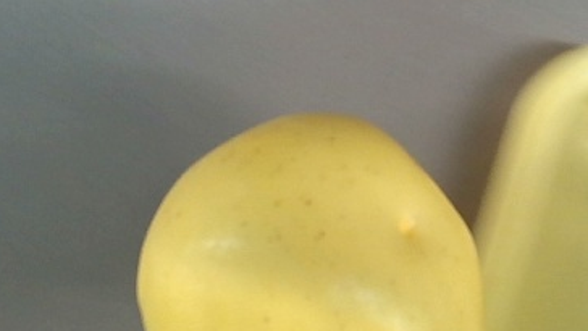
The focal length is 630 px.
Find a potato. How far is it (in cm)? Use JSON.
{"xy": [312, 299], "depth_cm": 10.3}
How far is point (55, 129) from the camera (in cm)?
25.1
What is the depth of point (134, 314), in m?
0.260
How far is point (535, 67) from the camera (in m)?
0.240
